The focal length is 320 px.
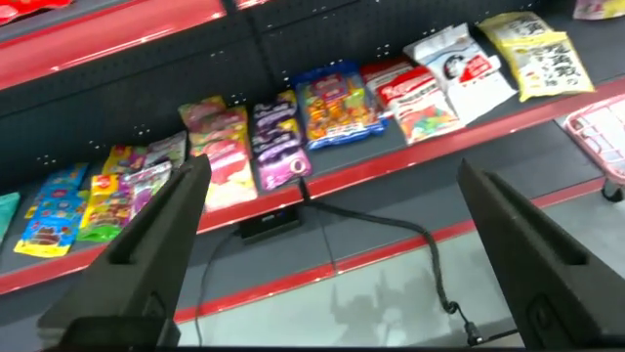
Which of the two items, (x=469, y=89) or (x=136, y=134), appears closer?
(x=469, y=89)

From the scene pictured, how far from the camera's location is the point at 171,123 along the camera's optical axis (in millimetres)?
841

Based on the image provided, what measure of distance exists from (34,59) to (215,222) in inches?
16.46

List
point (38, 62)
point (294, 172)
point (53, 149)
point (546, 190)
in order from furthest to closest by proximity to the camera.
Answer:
point (546, 190)
point (53, 149)
point (294, 172)
point (38, 62)

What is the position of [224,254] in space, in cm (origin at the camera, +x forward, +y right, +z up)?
(104.7, -28.3, -23.4)

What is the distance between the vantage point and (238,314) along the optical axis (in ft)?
3.329

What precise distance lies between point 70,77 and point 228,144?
1.182 feet

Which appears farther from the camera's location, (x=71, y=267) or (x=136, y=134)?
(x=136, y=134)

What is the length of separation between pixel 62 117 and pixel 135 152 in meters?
0.171

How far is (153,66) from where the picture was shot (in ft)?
2.352

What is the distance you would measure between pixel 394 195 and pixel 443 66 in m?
0.459

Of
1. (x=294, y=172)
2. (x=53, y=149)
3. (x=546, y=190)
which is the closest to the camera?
(x=294, y=172)

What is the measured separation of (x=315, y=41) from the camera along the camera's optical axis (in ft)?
2.484

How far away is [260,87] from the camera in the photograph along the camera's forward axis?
81.4cm

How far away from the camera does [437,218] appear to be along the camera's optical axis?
1.001m

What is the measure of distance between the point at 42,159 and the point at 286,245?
27.58 inches

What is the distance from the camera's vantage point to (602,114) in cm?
106.4

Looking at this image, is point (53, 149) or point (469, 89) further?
point (53, 149)

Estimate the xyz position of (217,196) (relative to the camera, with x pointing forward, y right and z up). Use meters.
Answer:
(0.692, -0.202, -0.030)

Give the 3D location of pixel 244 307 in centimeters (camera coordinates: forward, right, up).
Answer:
(101.9, -21.1, -39.4)

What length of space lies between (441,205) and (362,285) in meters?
0.350

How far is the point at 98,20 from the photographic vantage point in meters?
0.344

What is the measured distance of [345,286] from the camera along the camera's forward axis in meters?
0.998
